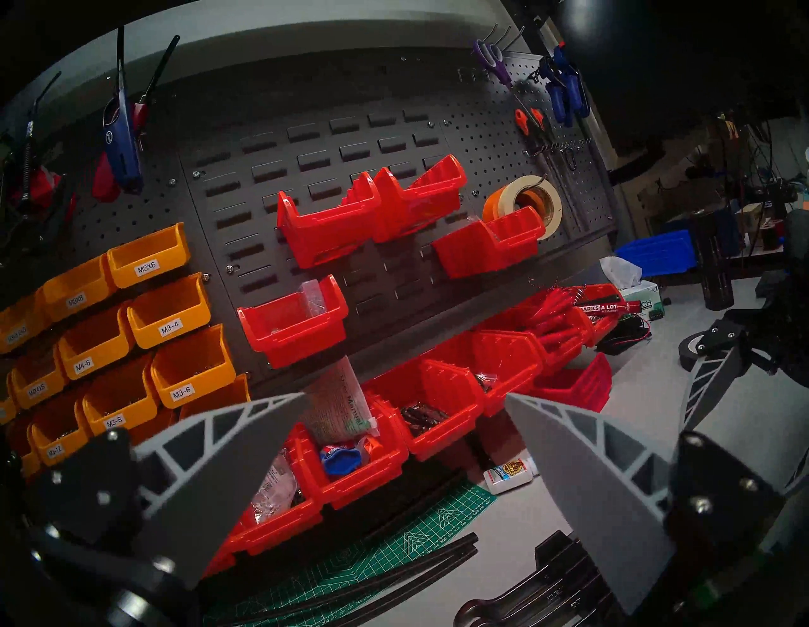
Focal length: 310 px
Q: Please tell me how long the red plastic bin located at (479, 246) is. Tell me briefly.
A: That's around 173mm.
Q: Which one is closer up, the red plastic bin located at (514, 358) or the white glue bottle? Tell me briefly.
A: The white glue bottle is nearer.
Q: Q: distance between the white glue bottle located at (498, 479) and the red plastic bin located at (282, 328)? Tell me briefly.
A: That's roughly 336mm.
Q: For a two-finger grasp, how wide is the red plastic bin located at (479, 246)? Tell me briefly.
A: I'd estimate 70mm.
